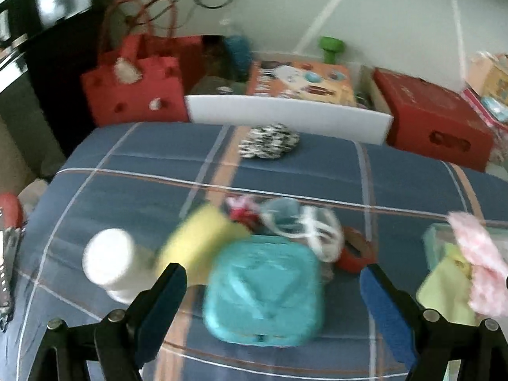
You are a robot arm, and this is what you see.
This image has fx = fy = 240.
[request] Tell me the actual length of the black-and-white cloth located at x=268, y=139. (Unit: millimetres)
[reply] 89mm
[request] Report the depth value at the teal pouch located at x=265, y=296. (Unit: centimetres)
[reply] 15.7cm
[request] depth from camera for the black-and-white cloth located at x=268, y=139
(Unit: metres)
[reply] 0.349m
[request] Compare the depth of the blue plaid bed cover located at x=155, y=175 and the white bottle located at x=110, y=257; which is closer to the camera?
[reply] the white bottle
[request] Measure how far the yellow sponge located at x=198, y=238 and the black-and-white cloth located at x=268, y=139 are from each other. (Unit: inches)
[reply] 8.8in
